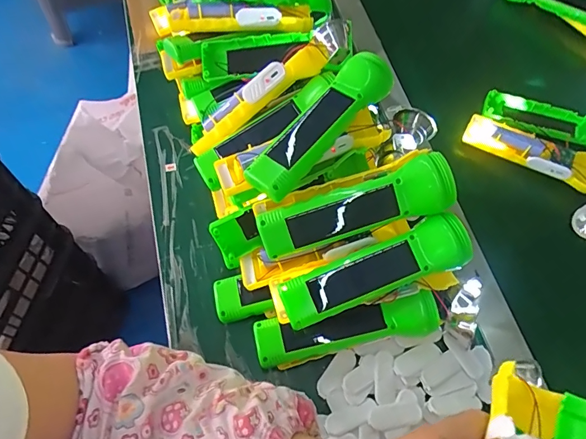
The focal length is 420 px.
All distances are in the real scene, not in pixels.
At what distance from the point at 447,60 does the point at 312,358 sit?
0.58m

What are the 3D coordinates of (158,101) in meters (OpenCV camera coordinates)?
(-0.166, -0.146, 0.521)

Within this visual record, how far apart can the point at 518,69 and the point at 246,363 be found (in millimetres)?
625

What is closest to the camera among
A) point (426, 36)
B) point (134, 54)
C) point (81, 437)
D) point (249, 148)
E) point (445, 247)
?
point (81, 437)

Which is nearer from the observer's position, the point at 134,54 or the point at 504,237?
the point at 504,237

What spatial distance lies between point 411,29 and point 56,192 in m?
0.76

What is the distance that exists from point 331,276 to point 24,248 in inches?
23.31

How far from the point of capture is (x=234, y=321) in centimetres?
40.8

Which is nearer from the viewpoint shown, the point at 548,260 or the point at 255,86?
the point at 255,86

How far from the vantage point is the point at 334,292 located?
353 mm

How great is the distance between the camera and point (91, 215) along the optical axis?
0.97m

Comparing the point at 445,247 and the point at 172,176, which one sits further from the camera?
the point at 172,176

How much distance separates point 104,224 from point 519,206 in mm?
877

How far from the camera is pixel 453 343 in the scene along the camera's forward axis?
16.08 inches

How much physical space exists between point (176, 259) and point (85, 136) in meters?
0.41

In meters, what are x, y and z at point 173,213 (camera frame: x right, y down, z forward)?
(-0.133, -0.006, 0.466)

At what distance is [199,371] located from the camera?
1.062 feet

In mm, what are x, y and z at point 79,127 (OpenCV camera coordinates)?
(-362, -156, 713)

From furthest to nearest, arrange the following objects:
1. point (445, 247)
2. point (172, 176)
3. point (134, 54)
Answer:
point (134, 54), point (172, 176), point (445, 247)

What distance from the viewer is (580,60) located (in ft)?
2.06

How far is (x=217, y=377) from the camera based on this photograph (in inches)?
12.65

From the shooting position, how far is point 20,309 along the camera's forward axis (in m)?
0.71

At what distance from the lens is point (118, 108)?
833 millimetres
